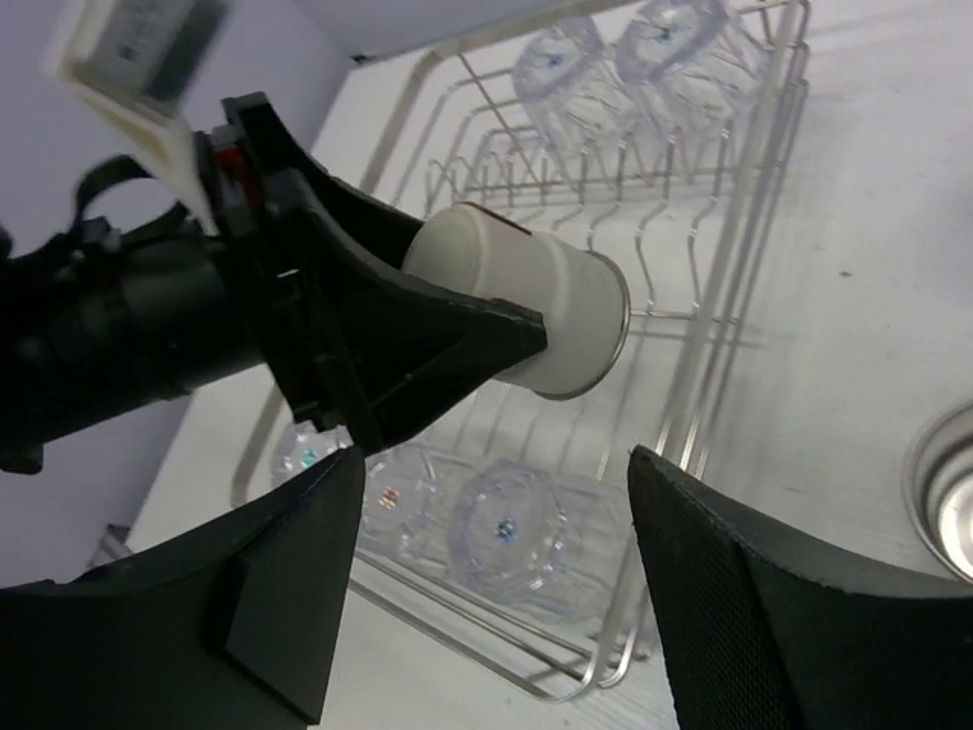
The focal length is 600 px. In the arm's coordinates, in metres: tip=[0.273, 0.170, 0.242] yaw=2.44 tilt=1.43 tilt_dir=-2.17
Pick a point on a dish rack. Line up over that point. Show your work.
Dish rack: at (680, 213)
Going straight down, the gripper lands at: (760, 585)
Gap right in the picture ≈ 0.001 m
Gap up in the picture ≈ 0.250 m
Picture right, in the arm's axes = (cos(yaw), sin(yaw)) = (cos(2.44), sin(2.44)) = (-0.764, 0.645)
Picture up, in the arm's axes = (-sin(yaw), cos(yaw)) = (-0.645, -0.764)
Move = gap right × picture right + gap up × picture up = 0.001 × (-0.764, 0.645) + 0.250 × (-0.645, -0.764) = (-0.162, -0.190) m
Target = tip + move = (0.273, 0.170) + (-0.162, -0.190) = (0.111, -0.020) m
Length of the move = √((-0.162)² + (-0.190)²) = 0.250 m
Lined up before the move (within 0.02 m)? 0.250 ≥ 0.02, so no
